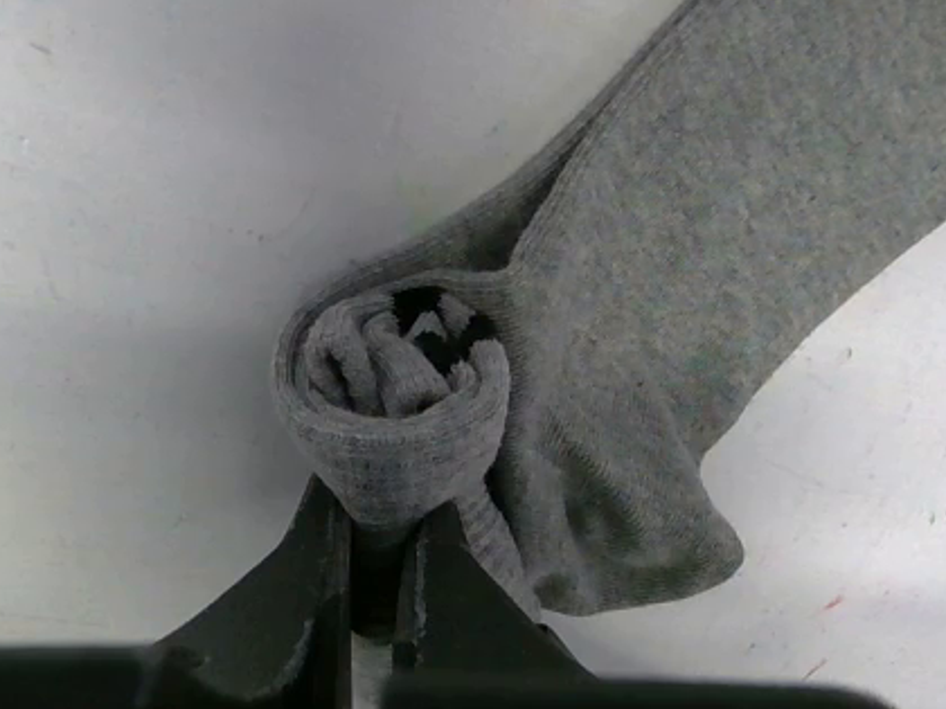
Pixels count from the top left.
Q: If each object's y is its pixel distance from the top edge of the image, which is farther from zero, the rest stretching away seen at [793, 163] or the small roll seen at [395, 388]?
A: The small roll.
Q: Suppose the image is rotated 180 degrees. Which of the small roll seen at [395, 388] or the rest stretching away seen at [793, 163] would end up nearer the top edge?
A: The small roll.
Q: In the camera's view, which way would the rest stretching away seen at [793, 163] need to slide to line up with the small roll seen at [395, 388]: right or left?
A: Left.
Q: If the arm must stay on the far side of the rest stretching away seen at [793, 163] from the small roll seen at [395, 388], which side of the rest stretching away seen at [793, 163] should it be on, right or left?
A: Right.
